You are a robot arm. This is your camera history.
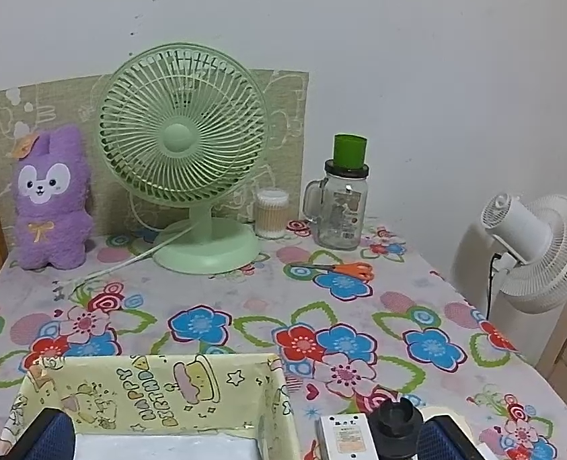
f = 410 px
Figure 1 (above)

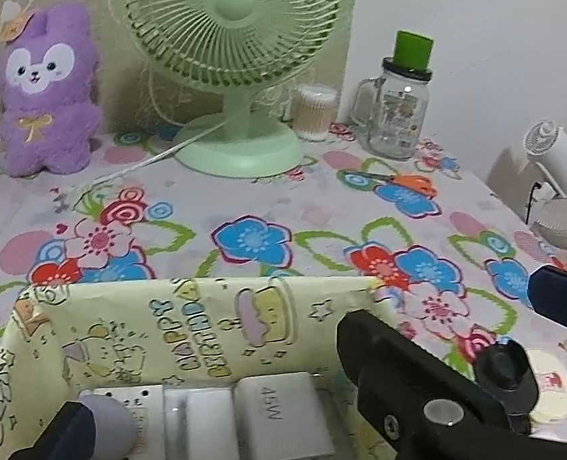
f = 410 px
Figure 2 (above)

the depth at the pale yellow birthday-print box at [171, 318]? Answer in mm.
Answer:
204 mm
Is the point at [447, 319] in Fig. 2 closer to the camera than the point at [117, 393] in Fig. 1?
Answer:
no
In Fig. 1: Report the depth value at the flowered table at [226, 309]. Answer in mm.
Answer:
517 mm
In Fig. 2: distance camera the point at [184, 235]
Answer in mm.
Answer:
387 mm
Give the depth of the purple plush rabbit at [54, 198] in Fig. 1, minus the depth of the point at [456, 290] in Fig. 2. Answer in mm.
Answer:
176 mm
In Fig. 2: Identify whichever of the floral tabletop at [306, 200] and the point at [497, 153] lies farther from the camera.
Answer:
the point at [497, 153]
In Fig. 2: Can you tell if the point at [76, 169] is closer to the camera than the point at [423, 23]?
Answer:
yes
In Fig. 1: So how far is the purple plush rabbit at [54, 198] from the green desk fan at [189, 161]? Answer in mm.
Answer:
238 mm
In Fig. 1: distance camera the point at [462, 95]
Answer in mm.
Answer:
809 mm
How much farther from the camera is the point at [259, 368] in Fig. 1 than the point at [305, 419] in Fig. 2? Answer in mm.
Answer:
87 mm
